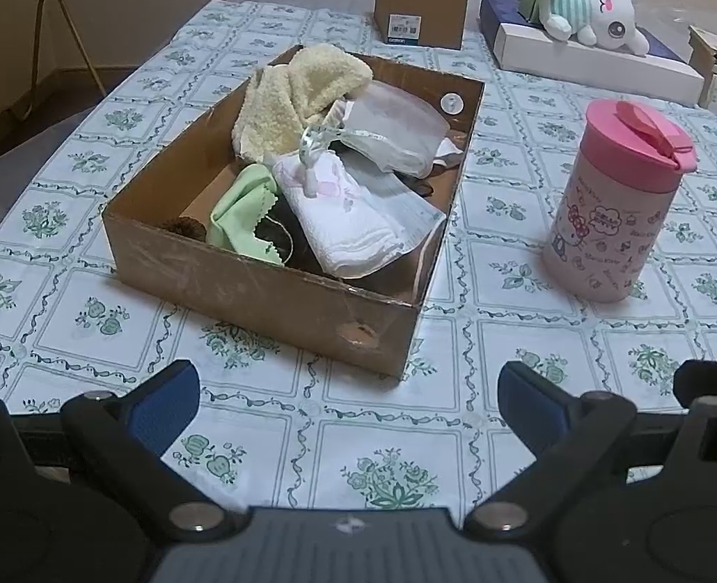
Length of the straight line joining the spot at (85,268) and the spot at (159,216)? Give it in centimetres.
About 7 centimetres

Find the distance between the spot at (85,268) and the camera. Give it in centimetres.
About 35 centimetres

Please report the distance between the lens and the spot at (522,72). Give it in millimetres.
About 690 millimetres

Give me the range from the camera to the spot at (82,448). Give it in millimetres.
About 79 millimetres

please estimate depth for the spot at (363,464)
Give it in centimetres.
About 28 centimetres

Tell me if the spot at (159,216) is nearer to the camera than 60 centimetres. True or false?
True

